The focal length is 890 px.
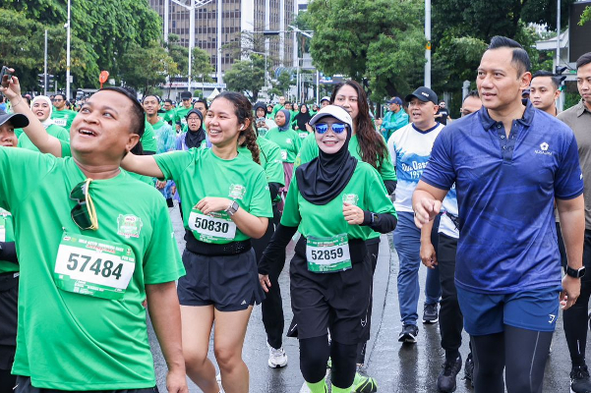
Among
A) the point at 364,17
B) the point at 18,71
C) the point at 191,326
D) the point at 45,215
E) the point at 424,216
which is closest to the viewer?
the point at 45,215

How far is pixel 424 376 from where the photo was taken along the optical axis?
6.74 m

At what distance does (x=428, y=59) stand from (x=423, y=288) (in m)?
21.0

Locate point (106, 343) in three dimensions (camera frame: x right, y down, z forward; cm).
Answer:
(-68, 53, 323)

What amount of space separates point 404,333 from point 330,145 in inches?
113

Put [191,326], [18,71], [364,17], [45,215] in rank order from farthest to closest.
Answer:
[18,71], [364,17], [191,326], [45,215]

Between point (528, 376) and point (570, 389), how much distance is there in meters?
2.34

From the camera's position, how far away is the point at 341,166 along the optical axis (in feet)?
18.0

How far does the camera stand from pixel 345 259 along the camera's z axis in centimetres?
538

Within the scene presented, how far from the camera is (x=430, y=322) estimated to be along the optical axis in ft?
28.1

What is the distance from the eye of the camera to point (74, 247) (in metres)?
3.22

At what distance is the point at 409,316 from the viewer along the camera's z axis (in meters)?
7.81

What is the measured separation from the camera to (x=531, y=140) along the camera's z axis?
4.41 meters

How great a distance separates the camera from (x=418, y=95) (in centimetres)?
788

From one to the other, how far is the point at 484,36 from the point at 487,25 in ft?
2.77

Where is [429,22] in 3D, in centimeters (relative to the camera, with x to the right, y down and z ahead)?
(479, -624, 3207)

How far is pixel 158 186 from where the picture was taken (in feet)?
40.7

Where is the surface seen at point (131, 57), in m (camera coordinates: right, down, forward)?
(-14.63, -12.39, 80.89)

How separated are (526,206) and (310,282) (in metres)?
1.56

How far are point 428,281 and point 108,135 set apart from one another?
5656 millimetres

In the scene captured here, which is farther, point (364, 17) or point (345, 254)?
point (364, 17)

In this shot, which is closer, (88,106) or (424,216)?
(88,106)

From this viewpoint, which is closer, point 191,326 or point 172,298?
point 172,298
